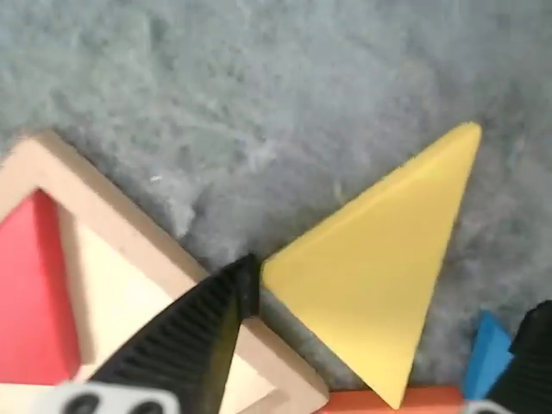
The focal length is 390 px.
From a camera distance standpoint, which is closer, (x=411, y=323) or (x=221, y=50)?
(x=221, y=50)

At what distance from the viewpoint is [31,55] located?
0.096 m

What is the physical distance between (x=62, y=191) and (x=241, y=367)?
7.9 cm

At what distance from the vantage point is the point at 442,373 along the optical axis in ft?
0.444

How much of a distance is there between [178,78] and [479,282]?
0.105m

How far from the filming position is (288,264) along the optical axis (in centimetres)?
10.9

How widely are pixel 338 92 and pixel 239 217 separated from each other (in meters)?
0.044

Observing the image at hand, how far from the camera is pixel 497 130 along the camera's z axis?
3.97 inches

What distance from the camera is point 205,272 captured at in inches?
4.59

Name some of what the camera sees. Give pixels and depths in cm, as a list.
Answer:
- yellow triangle (389, 234): 10.5 cm

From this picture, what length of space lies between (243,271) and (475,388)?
0.086 meters

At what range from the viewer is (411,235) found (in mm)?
105

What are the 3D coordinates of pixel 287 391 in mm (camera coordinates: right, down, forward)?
(1, 60, 128)

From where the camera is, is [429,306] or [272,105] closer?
[272,105]

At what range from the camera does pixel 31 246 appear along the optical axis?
107mm

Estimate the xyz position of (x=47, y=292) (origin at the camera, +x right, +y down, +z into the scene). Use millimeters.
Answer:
(-69, 25, 113)

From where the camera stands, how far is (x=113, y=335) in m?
0.129
